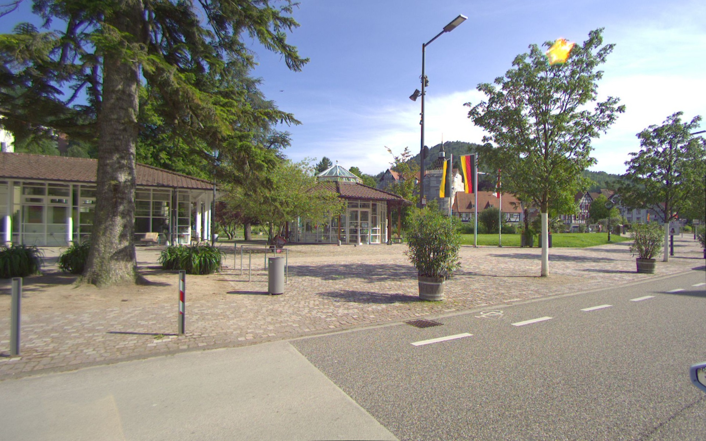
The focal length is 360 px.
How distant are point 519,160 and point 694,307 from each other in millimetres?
6264

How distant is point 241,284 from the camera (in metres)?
8.72

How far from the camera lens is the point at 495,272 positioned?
1183 cm

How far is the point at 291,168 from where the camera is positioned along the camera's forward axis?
1756 centimetres

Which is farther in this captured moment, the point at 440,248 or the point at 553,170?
the point at 553,170

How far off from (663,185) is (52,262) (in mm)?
26185

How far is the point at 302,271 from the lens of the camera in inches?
438

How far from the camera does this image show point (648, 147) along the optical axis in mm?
18734

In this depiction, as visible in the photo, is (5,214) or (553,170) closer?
(553,170)

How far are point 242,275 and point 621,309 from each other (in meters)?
8.87

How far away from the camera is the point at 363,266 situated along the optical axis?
12459 mm

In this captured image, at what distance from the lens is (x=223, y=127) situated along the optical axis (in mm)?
7451

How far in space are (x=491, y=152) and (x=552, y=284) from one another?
13.3 feet

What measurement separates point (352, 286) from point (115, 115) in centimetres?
671

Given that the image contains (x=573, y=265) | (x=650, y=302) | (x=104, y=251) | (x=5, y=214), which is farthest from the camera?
(x=5, y=214)

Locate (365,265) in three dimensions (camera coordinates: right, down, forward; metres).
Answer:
(0.35, 1.43, 12.70)

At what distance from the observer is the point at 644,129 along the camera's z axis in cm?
1896

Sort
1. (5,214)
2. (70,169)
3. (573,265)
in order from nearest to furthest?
(573,265), (5,214), (70,169)

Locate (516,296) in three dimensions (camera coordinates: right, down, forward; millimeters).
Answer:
(3629, 1580, 8172)

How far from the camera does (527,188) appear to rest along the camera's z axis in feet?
34.7

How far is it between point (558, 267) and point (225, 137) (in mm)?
12106

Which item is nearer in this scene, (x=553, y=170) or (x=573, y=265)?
(x=553, y=170)

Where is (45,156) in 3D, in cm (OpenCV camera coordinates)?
(-1789, -368, 2085)
